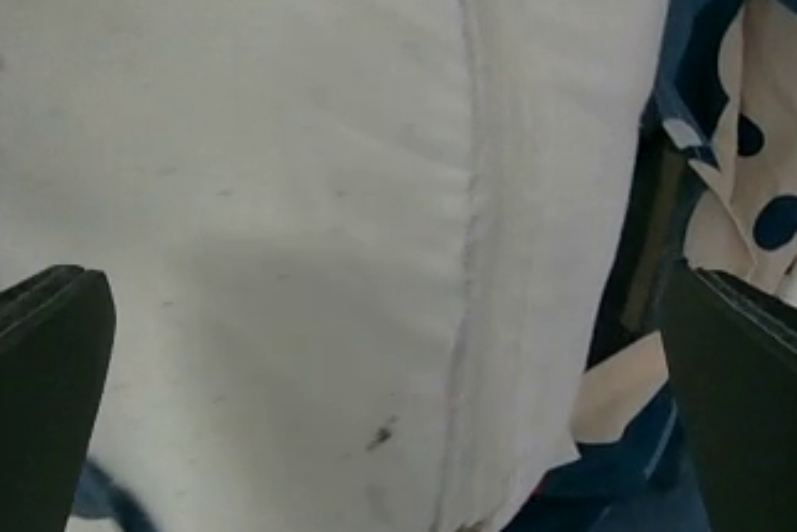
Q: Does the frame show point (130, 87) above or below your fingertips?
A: above
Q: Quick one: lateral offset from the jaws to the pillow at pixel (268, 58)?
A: left by 1.9 centimeters
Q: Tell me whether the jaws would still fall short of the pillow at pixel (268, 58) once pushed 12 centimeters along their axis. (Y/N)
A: N
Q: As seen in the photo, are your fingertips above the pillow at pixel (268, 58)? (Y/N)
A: N
